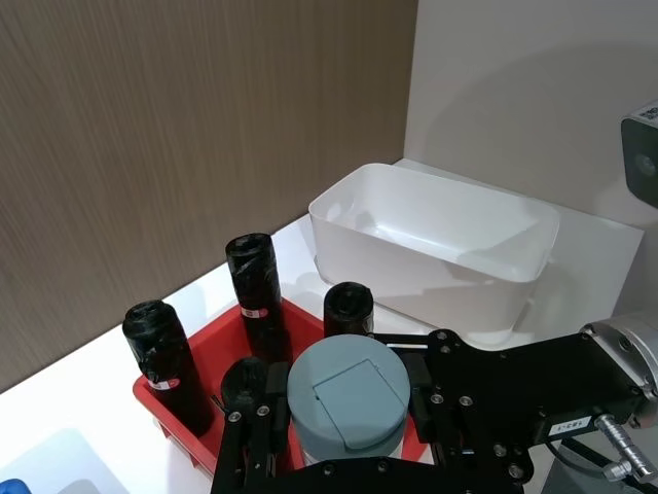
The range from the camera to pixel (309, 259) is 0.641 m.
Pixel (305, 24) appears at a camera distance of 0.580 m.
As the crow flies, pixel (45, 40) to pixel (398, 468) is 0.448 m.
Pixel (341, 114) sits 0.719 m from the camera.
